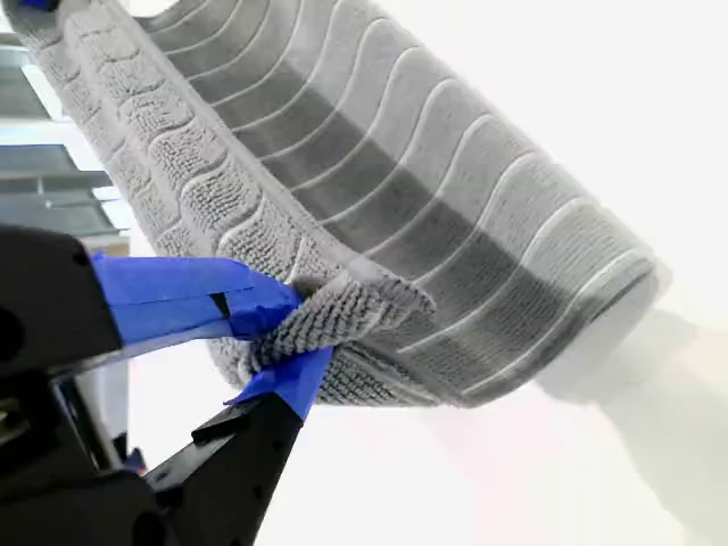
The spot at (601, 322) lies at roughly 203 mm from the camera.
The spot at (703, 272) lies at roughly 174 mm from the camera.
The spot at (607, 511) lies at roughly 212 mm from the camera.
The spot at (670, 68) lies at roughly 169 mm from the camera.
